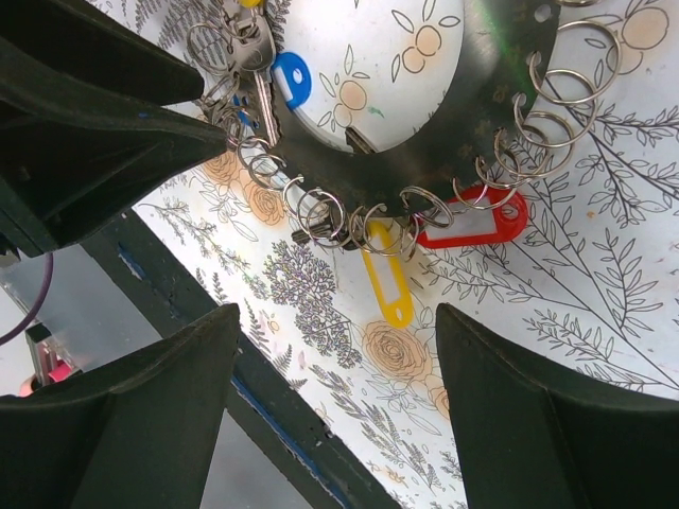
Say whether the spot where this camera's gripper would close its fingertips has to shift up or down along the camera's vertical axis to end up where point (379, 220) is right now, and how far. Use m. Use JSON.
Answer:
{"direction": "up", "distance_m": 0.036}

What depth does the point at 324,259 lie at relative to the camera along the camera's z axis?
0.219 metres

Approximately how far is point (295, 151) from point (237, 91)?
4.3 cm

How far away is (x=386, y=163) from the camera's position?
0.164 metres

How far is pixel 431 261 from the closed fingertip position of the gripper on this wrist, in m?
0.055

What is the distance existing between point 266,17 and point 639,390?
0.679ft

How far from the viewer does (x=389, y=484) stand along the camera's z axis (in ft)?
0.928

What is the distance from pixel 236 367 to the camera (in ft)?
1.126

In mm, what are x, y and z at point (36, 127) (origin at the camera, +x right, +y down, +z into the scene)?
(-88, -38, 119)

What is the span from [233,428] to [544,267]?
347 millimetres

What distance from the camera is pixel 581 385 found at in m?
0.076

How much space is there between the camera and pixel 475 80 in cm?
13.3

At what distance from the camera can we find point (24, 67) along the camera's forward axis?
102 mm

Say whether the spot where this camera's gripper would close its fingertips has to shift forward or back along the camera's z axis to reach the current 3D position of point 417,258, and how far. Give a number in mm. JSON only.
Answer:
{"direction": "forward", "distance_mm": 35}

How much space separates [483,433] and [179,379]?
0.239 feet

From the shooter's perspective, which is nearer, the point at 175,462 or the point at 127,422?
the point at 127,422

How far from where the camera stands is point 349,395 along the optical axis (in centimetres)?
26.2

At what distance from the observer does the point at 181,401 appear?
0.316 ft

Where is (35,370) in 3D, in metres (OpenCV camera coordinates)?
(-0.604, 0.221, 0.817)

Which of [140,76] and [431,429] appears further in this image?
[431,429]

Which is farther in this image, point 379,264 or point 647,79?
point 379,264

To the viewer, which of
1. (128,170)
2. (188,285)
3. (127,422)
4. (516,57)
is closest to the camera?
(127,422)

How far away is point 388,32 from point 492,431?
131 millimetres

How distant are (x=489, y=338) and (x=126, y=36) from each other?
6.39 inches

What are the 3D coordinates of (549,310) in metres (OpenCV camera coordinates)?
(0.080, 0.020, 0.159)

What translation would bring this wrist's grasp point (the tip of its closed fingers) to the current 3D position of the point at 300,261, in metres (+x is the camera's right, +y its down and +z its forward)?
(-0.020, -0.018, 0.081)

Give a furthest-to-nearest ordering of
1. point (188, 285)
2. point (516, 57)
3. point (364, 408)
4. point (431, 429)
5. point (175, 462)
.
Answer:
point (188, 285), point (364, 408), point (431, 429), point (516, 57), point (175, 462)
